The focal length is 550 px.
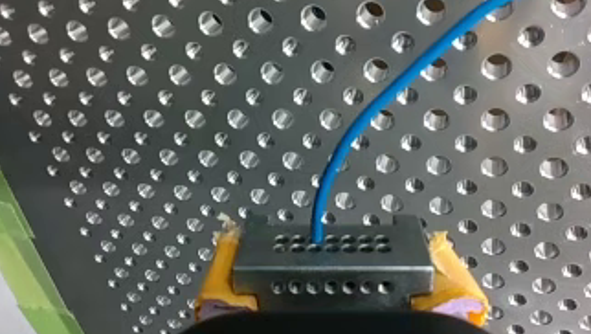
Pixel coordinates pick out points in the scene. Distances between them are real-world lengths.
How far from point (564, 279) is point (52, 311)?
0.310m

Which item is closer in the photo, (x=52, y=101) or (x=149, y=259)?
(x=52, y=101)

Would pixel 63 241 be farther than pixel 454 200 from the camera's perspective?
Yes

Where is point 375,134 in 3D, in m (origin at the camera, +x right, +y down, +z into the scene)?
(0.031, -0.012, 0.211)

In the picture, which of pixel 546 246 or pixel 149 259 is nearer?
pixel 546 246

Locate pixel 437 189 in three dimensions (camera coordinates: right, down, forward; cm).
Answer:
(5.6, 0.9, 21.6)

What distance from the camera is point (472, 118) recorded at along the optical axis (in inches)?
7.64

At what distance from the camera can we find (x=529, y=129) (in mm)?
190

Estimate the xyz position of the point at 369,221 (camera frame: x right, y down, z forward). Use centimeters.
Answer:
(3.3, 2.4, 24.3)

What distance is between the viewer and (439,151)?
0.206 metres

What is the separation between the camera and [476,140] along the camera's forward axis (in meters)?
0.199

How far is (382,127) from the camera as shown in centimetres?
20.9

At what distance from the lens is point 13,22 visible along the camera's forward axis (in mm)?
236

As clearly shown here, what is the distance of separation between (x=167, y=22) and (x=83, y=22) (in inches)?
1.47

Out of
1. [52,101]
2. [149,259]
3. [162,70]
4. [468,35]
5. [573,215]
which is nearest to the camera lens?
[468,35]

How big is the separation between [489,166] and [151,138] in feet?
0.474

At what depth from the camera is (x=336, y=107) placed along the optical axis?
0.209 meters

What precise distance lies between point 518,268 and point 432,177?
5.8 cm

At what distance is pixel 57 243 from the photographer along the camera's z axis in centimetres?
32.1

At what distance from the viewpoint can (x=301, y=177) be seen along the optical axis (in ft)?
0.771

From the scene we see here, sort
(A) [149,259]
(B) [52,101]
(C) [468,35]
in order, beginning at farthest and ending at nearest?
(A) [149,259], (B) [52,101], (C) [468,35]

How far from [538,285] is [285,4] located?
15.4 cm

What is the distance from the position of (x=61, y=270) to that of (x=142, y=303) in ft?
0.173
